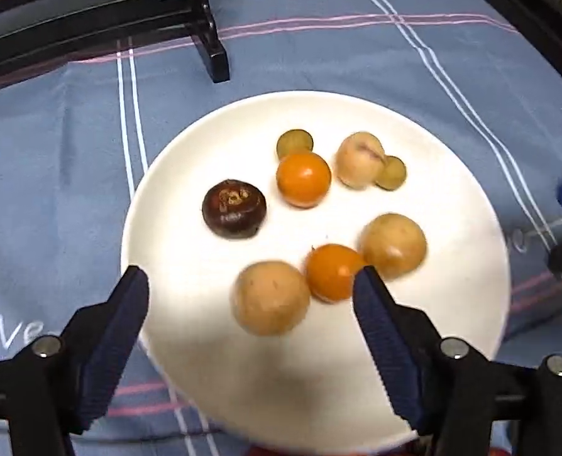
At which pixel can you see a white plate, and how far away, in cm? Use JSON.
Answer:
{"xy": [312, 395], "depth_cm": 21.0}

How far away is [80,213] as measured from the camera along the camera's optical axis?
0.252 metres

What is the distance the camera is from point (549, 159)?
0.316 metres

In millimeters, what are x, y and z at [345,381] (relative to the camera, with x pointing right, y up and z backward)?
(39, -93, -218)

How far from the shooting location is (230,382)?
204 millimetres

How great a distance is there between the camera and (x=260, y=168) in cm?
27.9

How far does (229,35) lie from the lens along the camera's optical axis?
1.189 ft

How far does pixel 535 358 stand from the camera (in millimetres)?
232

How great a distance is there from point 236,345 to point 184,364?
0.036 meters

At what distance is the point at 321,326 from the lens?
0.234m

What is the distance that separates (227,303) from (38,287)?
12.9 centimetres

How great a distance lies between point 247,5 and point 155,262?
31.9 cm

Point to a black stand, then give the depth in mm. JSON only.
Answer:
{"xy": [47, 24], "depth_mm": 275}

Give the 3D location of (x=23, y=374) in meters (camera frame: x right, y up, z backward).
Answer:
(-0.051, -0.032, -0.062)

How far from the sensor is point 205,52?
32.7 cm

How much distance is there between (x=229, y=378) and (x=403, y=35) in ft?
1.236

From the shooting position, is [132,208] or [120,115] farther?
[120,115]

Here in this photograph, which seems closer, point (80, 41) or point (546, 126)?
point (80, 41)

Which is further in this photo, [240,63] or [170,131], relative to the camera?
[240,63]

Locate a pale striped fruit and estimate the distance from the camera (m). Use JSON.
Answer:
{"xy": [357, 159], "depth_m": 0.260}
